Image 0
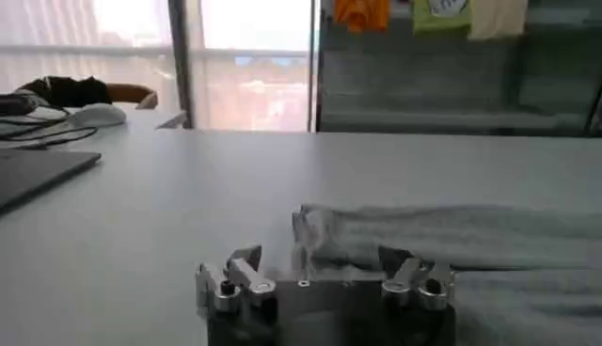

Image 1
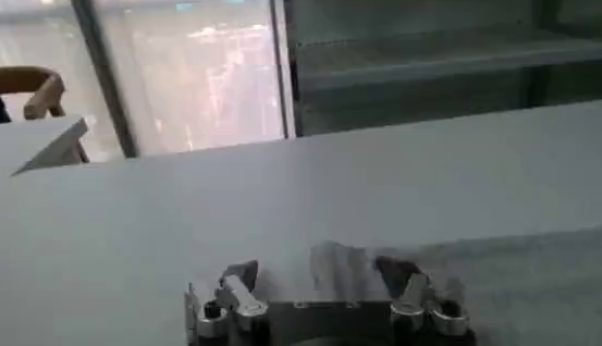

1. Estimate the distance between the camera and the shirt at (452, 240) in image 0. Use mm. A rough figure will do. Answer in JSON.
{"value_mm": 270}
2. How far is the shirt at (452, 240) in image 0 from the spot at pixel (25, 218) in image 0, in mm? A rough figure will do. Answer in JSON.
{"value_mm": 388}
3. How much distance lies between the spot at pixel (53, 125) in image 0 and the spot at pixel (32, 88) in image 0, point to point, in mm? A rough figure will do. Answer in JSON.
{"value_mm": 1048}
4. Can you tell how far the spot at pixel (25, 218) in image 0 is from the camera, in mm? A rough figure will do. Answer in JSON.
{"value_mm": 286}
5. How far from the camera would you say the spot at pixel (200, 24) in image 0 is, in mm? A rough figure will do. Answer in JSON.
{"value_mm": 1580}
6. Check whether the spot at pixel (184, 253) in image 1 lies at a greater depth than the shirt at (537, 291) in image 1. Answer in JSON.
{"value": true}
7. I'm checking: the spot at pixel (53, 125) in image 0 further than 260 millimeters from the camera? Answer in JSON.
{"value": true}
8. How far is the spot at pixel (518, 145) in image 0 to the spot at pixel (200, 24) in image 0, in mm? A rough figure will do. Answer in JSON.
{"value_mm": 1549}
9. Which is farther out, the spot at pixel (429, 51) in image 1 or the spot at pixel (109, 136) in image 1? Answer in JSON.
{"value": "spot at pixel (109, 136) in image 1"}
